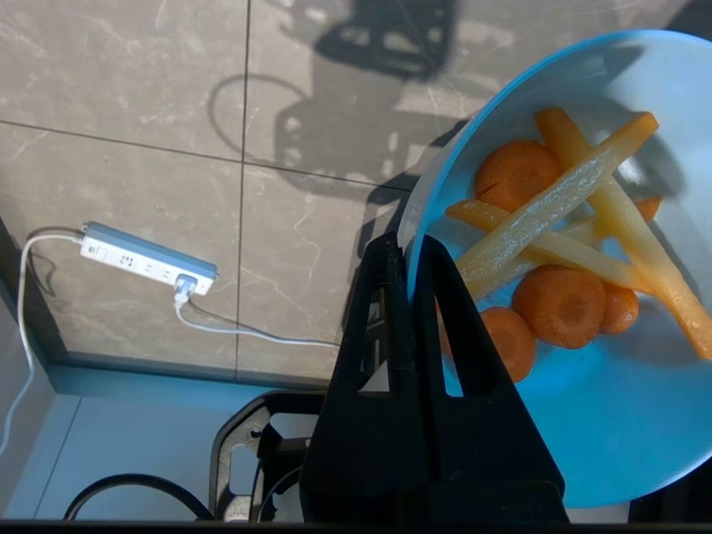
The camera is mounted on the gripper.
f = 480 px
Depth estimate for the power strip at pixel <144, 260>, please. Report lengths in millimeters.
The camera is separated from the power strip at pixel <144, 260> by 786mm.
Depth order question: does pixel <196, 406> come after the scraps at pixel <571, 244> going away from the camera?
Yes.
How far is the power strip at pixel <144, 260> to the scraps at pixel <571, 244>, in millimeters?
The 3D distance between the power strip at pixel <144, 260> and the scraps at pixel <571, 244> comes to 754mm.
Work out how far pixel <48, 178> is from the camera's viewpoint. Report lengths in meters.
The camera sees pixel <48, 178> at a depth of 0.694m.
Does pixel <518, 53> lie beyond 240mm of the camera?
Yes.
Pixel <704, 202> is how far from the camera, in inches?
Along the camera's viewing axis, pixel <704, 202> is 6.1in out.
